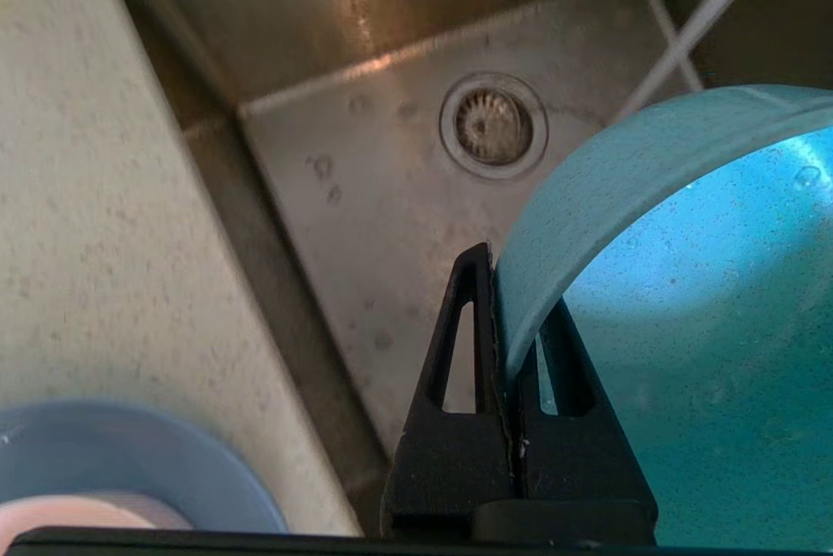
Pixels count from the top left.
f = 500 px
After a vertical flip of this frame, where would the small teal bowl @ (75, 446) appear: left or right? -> left
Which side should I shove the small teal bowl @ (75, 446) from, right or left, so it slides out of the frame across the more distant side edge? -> left
